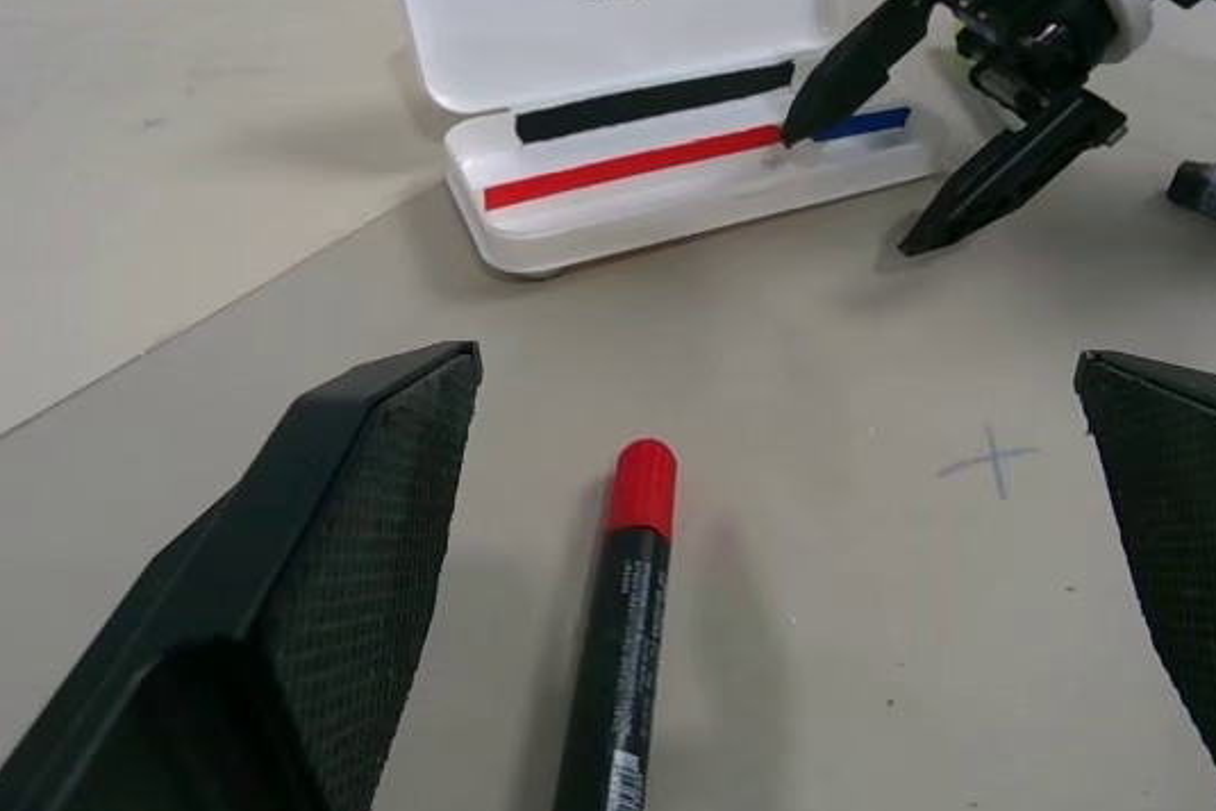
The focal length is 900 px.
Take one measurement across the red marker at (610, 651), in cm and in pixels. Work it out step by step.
Physical size: about 1.6 cm
Opposite edges: (583, 649), (658, 657)
Size in the image = sqrt((658 - 583)^2 + (657 - 649)^2) = 75 px
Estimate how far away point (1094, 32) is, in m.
0.287
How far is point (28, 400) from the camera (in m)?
0.237
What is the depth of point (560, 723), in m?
0.187
